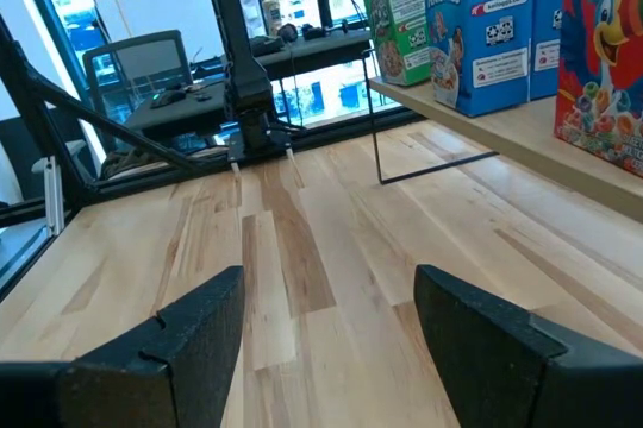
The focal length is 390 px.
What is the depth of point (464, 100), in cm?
27.4
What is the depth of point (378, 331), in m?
0.316
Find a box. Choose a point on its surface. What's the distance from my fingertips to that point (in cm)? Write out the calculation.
Where the fingertips would meet: pixel (336, 280), depth ≈ 10.9 cm
Box: pixel (479, 30), depth ≈ 24.6 cm
Ahead = object depth − fingertip depth = 24.6 − 10.9 = 13.7 cm
Right of the fingertips ≈ 10.5 cm
Down from the fingertips ≈ -13.7 cm
Total distance = √(ahead² + right² + down²) = √(13.7² + 10.5² + (-13.7)²) = 22.0 cm
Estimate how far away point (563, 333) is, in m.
0.065
